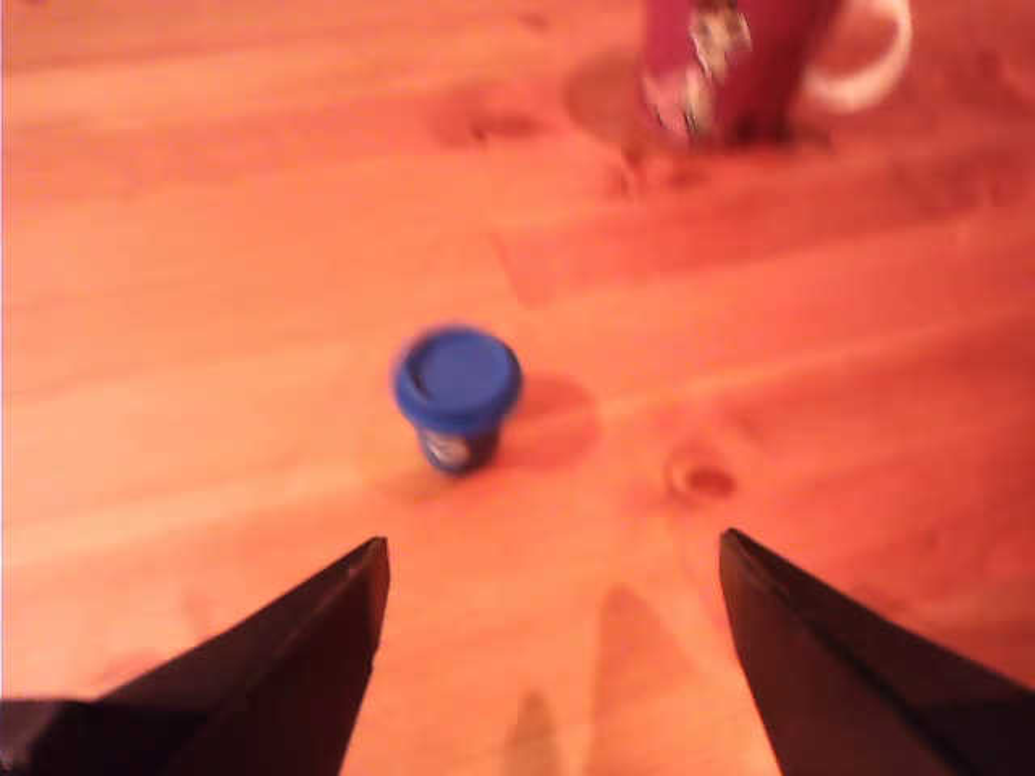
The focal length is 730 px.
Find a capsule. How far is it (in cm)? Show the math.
Pixel: (456, 393)
Edges: (395, 371), (505, 419)
Apparent size = √((505 - 395)² + (419 - 371)²) = 120 px
Real size ≈ 3.3 cm
Depth = focal length · real size / apparent size = 730 · 3.3 / 120 = 20.1 cm
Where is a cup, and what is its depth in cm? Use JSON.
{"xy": [735, 67], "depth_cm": 28.8}
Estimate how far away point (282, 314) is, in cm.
26.1
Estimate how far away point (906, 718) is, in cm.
7.2
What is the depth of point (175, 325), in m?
0.26
